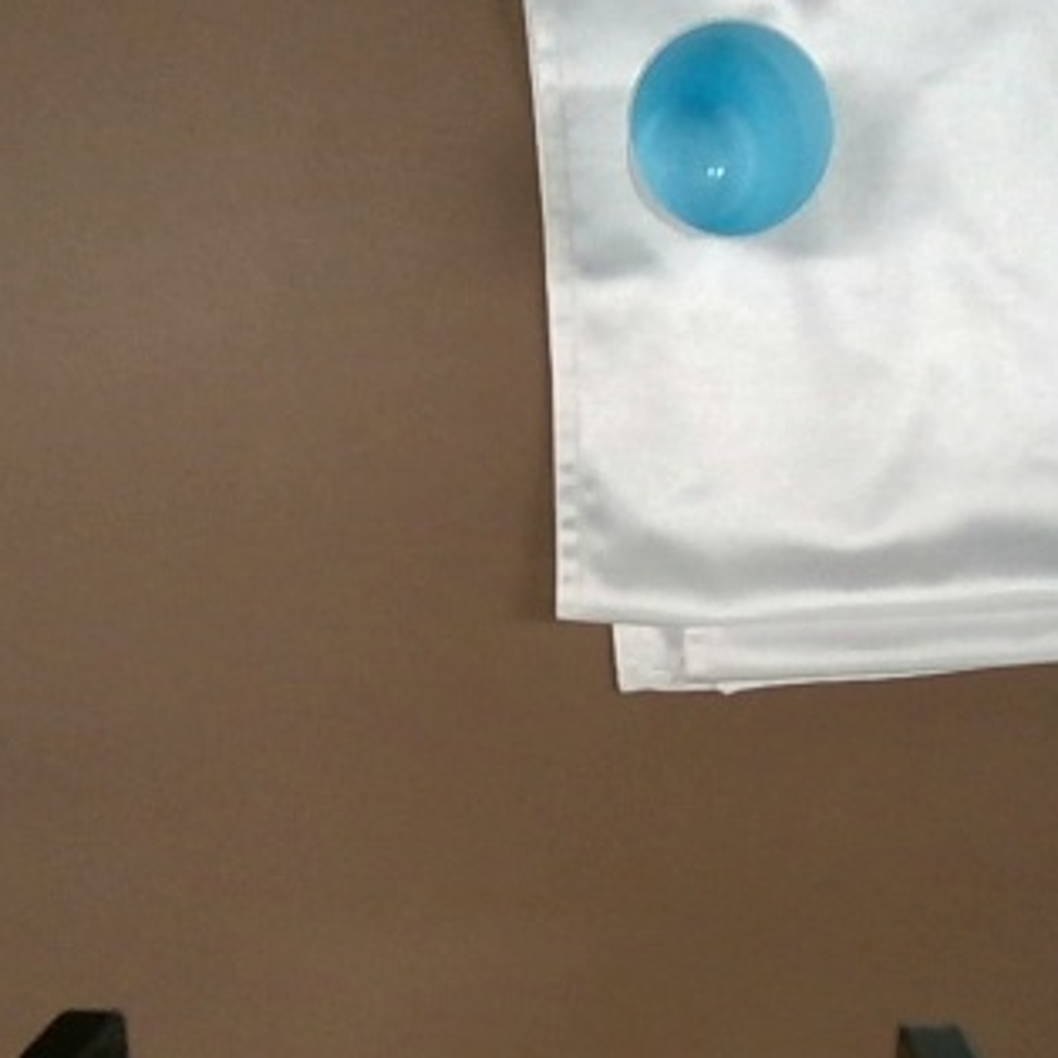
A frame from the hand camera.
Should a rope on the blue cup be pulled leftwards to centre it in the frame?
Yes

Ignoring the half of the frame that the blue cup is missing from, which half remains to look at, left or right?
Right

